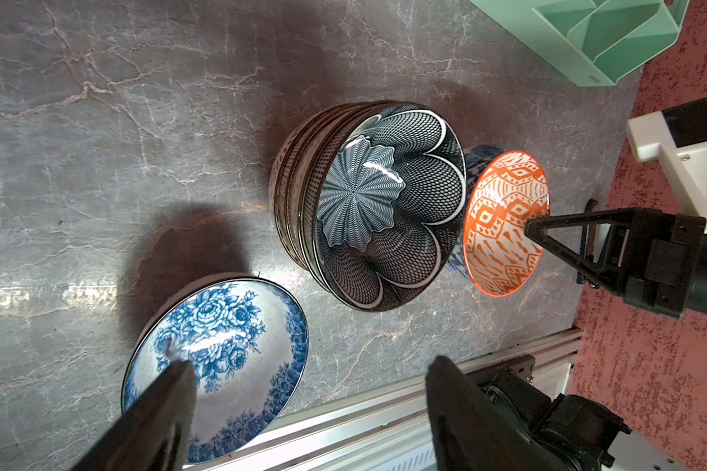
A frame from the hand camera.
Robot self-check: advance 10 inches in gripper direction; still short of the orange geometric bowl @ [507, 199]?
no

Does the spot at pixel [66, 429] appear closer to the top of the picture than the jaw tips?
no

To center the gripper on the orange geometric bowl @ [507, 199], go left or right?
right

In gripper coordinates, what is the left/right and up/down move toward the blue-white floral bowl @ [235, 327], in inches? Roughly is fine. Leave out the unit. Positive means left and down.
+2, +5

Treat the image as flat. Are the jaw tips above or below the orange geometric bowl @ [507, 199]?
below

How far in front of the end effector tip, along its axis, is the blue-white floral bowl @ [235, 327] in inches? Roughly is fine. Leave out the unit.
5

